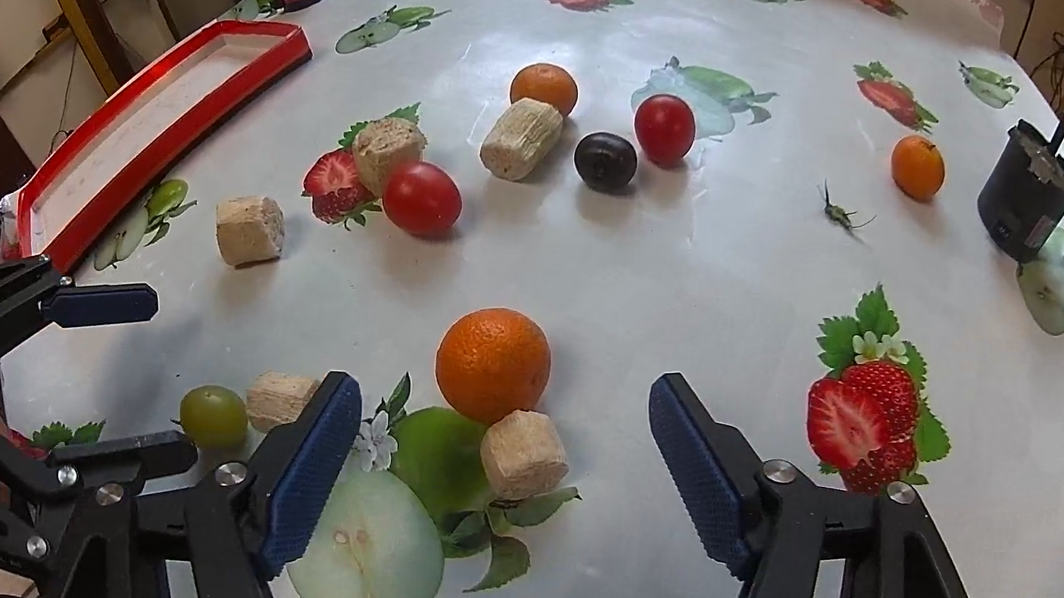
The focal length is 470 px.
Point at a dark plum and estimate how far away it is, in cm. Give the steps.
Pixel: (604, 160)
Edges: (575, 149), (634, 175)
Size in pixels = sqrt((634 - 575)^2 + (175 - 149)^2) = 64 px
Physical size ≈ 2.9 cm
Distance from the camera = focal length * physical size / size in pixels = 470 * 2.9 / 64 = 21.3 cm
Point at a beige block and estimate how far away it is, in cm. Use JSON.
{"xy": [522, 452], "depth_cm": 12.2}
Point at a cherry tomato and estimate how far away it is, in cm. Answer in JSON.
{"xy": [664, 128], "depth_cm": 19.8}
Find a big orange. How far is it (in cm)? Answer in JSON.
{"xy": [492, 362], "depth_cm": 13.2}
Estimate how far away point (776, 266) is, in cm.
17.2
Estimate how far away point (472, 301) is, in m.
0.18
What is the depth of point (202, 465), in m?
0.14
